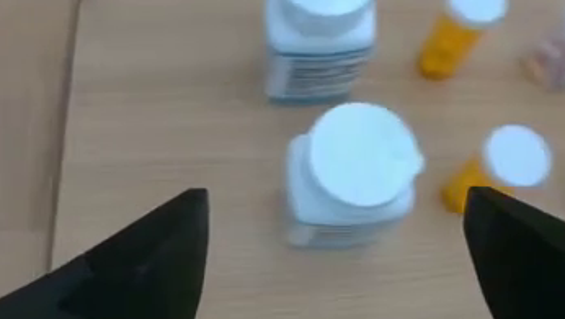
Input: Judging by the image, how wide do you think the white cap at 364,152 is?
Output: 3.8 cm
